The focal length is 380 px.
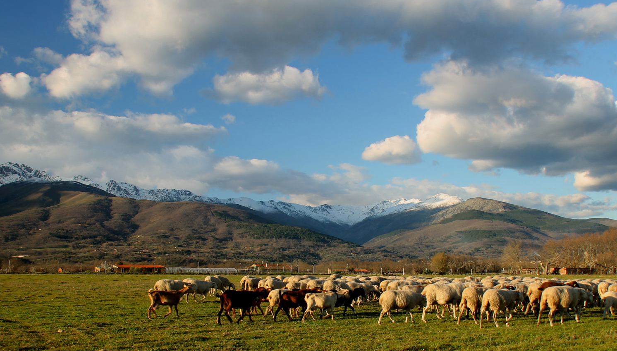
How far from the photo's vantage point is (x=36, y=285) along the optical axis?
41621 mm

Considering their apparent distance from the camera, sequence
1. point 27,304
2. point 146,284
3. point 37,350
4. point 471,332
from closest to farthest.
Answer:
point 37,350 → point 471,332 → point 27,304 → point 146,284

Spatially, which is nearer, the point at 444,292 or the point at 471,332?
the point at 471,332

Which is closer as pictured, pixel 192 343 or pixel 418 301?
pixel 192 343

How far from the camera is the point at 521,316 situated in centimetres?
2065

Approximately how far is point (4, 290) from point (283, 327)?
31.8m

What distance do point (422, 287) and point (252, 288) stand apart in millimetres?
12806

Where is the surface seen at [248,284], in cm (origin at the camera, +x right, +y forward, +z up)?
(-456, 2892, -833)

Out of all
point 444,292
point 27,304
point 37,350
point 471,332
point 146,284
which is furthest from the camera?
point 146,284

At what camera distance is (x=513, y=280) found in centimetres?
3201

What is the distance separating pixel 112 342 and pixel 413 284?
65.7 ft

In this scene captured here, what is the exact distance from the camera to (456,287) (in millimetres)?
20233

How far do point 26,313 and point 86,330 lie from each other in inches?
301

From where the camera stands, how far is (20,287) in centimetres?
3807

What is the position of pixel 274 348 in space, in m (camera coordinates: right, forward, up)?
(-1.12, 12.55, -5.74)

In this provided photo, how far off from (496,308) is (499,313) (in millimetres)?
4923

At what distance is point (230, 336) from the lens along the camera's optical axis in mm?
14839

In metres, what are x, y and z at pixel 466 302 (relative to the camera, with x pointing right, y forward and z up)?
(7.75, 18.39, -6.21)

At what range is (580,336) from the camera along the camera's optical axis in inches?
569

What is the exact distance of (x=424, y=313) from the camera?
19.2m

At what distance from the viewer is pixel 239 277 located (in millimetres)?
67834

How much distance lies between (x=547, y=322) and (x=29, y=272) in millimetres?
91893

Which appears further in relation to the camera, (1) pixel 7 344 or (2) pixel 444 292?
(2) pixel 444 292
